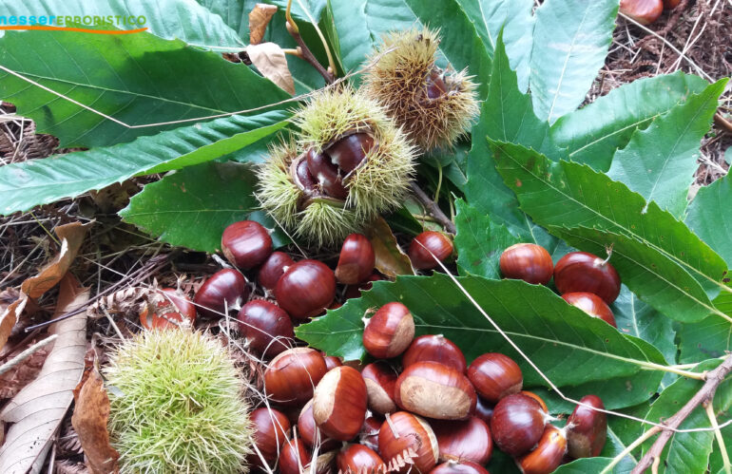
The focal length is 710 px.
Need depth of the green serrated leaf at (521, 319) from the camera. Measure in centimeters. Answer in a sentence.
Looking through the camera, the green serrated leaf at (521, 319) is about 26.9 centimeters away.
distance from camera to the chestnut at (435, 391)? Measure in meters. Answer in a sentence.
The distance from the camera to the chestnut at (435, 391) is 0.251 meters.
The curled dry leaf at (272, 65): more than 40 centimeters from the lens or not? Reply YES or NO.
NO
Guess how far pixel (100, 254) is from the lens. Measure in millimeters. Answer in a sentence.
Looking through the camera, pixel (100, 254) is about 323 millimeters away.
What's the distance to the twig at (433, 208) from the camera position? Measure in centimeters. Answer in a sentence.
The twig at (433, 208) sits 32.6 centimeters from the camera.
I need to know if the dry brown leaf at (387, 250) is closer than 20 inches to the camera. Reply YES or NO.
YES
